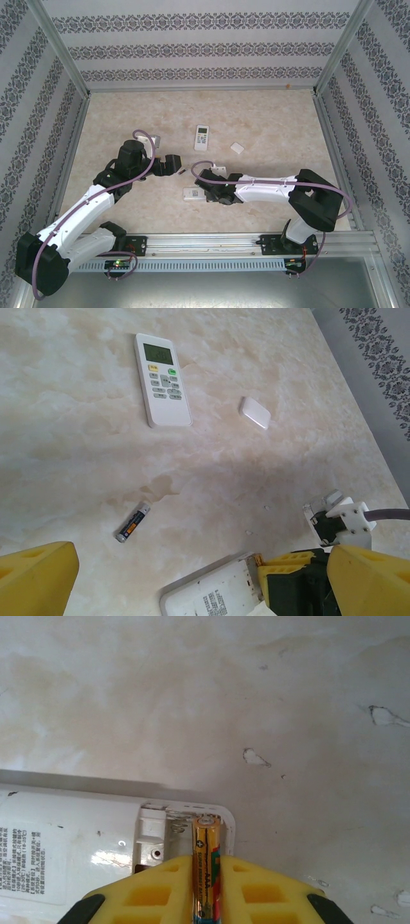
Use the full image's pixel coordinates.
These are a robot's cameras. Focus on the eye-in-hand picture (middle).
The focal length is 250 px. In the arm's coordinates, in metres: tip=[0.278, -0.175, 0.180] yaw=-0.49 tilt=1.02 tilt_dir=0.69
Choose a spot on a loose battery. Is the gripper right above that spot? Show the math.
Loose battery: at (132, 523)
Spot straight below the gripper: (103, 572)
Offset right in the picture ≈ 0.018 m
Offset up in the picture ≈ 0.043 m
Picture right, in the arm's axes = (cos(yaw), sin(yaw)) = (cos(-0.49), sin(-0.49)) = (0.882, -0.471)
Picture up, in the arm's axes = (-sin(yaw), cos(yaw)) = (0.471, 0.882)
Move = offset right · picture right + offset up · picture up = 0.018 · (0.882, -0.471) + 0.043 · (0.471, 0.882) = (0.036, 0.029) m
New position = tip + move = (0.278, -0.175) + (0.036, 0.029) = (0.314, -0.146) m
Length of the move = √(0.036² + 0.029²) = 0.046 m
Lined up (within 0.02 m)? 0.046 ≥ 0.02, so no
